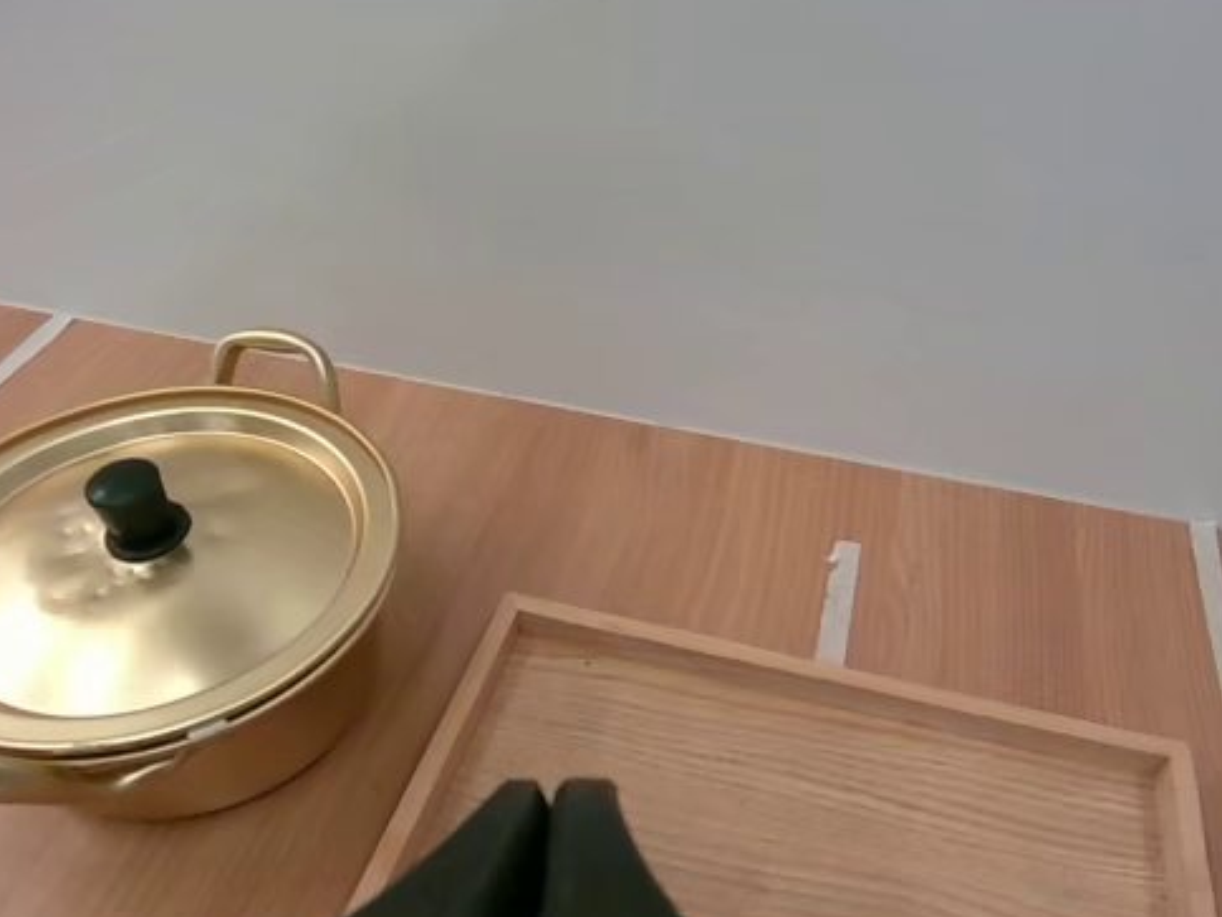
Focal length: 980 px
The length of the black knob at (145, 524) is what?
That's around 1.3 in.
